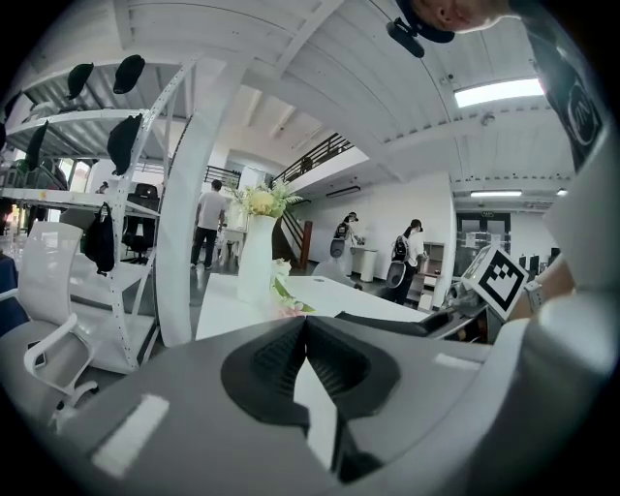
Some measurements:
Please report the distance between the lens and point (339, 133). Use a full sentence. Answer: Looking through the camera, point (339, 133) is about 178.1 centimeters away.
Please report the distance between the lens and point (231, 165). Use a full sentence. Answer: Looking through the camera, point (231, 165) is about 573.3 centimeters away.
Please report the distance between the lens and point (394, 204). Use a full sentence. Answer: Looking through the camera, point (394, 204) is about 309.1 centimeters away.
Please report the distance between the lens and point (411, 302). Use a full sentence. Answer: Looking through the camera, point (411, 302) is about 246.0 centimeters away.
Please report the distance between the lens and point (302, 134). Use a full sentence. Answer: Looking through the camera, point (302, 134) is about 573.8 centimeters away.
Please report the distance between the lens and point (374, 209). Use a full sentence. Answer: Looking through the camera, point (374, 209) is about 350.9 centimeters away.
